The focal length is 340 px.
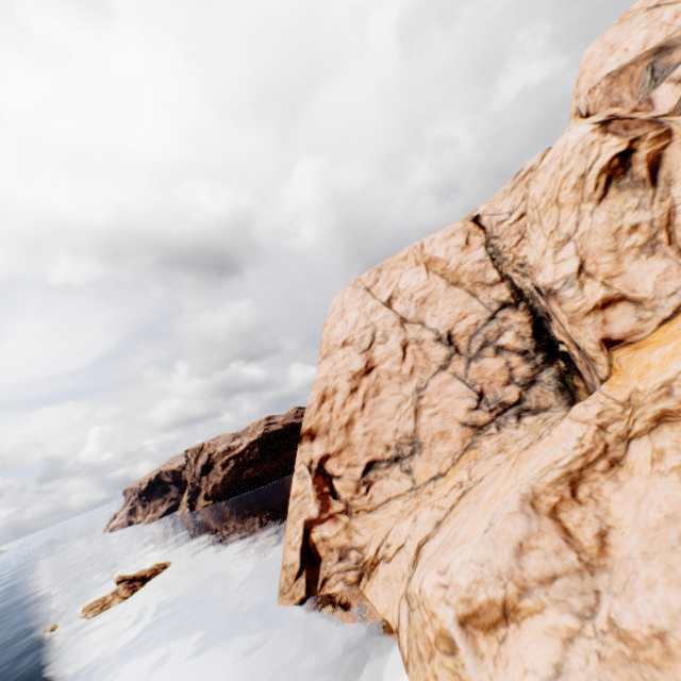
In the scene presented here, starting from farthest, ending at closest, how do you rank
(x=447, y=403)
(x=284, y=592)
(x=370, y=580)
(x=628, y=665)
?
(x=447, y=403) → (x=284, y=592) → (x=370, y=580) → (x=628, y=665)

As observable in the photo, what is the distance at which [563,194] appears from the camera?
816 inches

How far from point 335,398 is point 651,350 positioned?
29.1m

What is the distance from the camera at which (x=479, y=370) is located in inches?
1225

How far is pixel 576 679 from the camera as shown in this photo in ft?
28.6

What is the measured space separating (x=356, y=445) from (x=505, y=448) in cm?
1514

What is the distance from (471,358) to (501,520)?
2058 cm

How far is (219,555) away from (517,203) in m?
51.7

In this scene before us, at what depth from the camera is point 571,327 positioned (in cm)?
1923

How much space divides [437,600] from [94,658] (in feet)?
110

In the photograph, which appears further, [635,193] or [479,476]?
[479,476]

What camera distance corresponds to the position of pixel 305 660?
1897 centimetres

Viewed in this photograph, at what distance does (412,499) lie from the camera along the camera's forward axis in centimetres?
3008

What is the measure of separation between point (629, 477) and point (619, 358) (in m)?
6.33

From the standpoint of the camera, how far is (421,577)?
51.4 ft

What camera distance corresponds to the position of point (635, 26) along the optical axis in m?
33.6

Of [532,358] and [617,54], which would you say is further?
[617,54]

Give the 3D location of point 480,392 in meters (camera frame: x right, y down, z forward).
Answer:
(12.50, 4.61, 30.41)

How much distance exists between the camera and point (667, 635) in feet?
25.6

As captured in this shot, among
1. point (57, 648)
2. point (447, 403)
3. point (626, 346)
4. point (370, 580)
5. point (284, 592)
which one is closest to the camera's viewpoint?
point (626, 346)

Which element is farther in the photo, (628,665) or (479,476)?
(479,476)

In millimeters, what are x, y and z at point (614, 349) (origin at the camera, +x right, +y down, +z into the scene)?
(13101, 432, 16281)

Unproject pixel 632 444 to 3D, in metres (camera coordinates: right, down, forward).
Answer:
(10.66, 3.79, 12.43)
